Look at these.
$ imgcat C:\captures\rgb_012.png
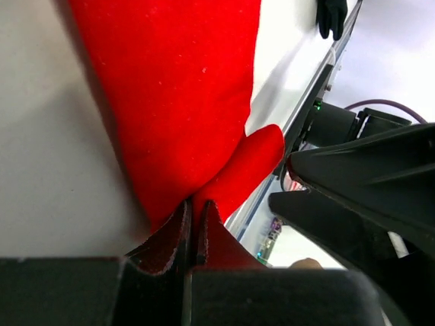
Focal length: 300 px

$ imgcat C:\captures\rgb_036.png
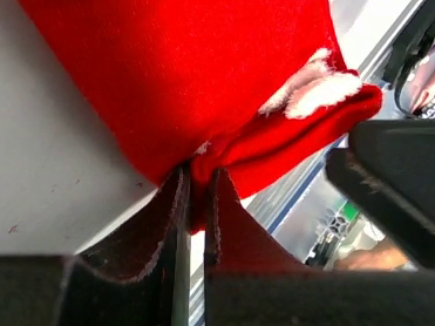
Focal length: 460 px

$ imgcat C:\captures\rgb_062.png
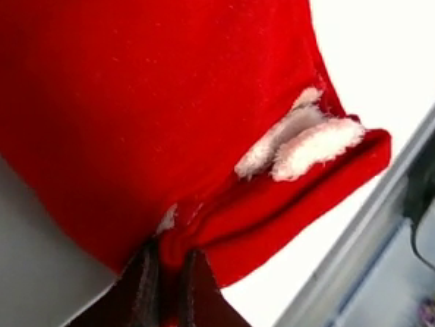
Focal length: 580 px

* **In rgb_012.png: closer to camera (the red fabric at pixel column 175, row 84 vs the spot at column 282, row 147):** The red fabric at pixel column 175, row 84.
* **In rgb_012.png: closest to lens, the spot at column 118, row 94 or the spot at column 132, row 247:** The spot at column 118, row 94.
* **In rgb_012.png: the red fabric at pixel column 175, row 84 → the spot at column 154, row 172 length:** 31 mm.
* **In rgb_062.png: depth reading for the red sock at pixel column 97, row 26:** 94 mm.
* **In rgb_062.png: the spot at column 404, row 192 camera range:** 361 mm.
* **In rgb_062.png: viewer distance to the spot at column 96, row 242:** 125 mm.
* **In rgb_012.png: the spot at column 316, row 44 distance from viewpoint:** 321 mm.
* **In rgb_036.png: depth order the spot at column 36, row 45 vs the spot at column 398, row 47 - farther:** The spot at column 398, row 47.
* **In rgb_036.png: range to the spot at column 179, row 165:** 139 mm.
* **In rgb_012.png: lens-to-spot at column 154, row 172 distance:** 104 mm.
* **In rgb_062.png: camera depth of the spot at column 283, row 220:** 154 mm.
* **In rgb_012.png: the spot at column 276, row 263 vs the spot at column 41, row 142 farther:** The spot at column 276, row 263.
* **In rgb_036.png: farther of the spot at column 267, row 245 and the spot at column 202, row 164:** The spot at column 202, row 164.
